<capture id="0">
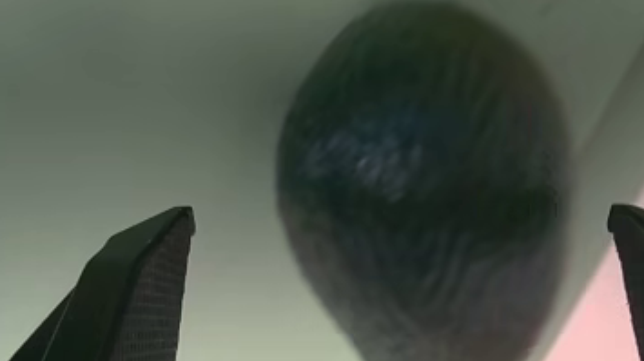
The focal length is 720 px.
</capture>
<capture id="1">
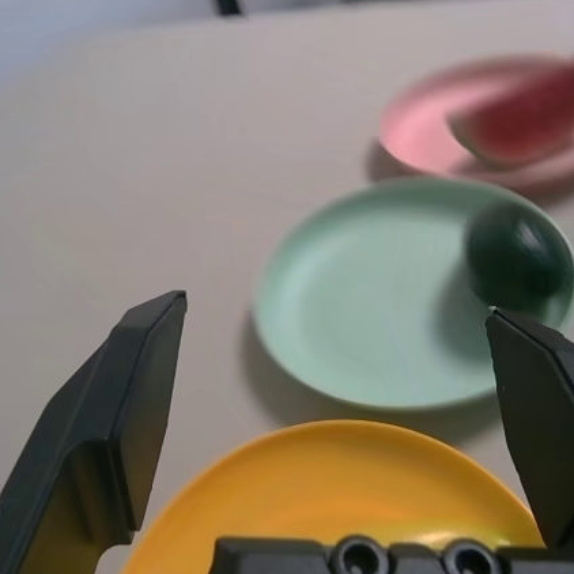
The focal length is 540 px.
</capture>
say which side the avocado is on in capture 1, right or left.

right

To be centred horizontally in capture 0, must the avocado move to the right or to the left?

left

